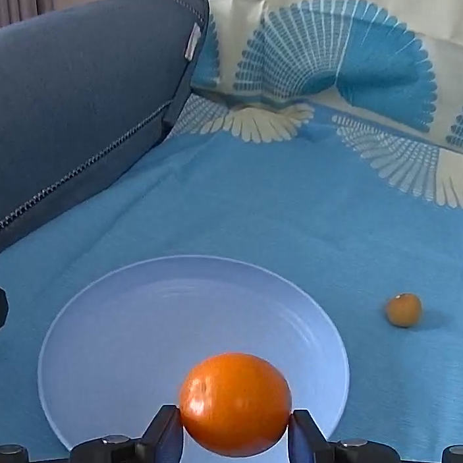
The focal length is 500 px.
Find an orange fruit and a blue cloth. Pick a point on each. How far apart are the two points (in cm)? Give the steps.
Orange fruit: pixel (236, 404), depth ≈ 12.3 cm
Blue cloth: pixel (374, 232), depth ≈ 44.5 cm
Gap across the image ≈ 15.8 cm
Depth gap = 44.5 - 12.3 = 32.2 cm
Total distance = sqrt(gap across the image^2 + depth gap^2) = sqrt(15.8^2 + 32.2^2) = 35.9 cm
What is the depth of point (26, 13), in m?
0.805
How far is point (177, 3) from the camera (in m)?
0.575
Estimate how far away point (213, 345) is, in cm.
33.1
